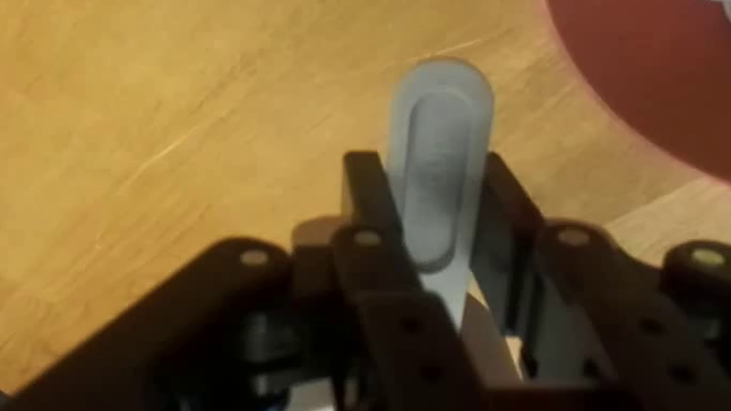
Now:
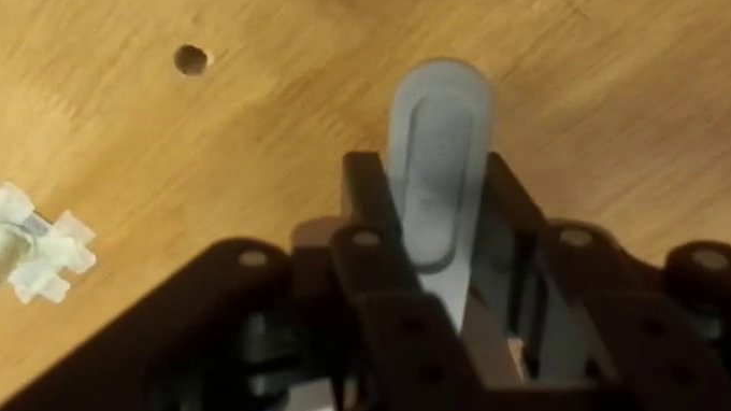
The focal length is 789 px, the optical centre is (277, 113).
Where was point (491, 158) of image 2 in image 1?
on the gripper
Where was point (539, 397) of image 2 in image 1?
on the gripper
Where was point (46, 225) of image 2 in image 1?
out of view
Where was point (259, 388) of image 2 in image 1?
on the gripper
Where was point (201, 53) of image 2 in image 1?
out of view
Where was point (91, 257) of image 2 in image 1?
out of view
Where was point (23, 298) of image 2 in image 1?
out of view
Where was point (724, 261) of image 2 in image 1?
on the gripper
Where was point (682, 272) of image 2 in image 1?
on the gripper
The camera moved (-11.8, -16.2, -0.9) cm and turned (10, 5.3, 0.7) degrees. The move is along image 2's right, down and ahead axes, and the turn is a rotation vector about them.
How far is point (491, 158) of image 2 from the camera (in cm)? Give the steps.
In image 1: it moves with the camera, so can't triangulate
Estimated depth: about 16.3 cm
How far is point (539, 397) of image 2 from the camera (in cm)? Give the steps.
In image 1: it moves with the camera, so can't triangulate
Estimated depth: about 9.3 cm
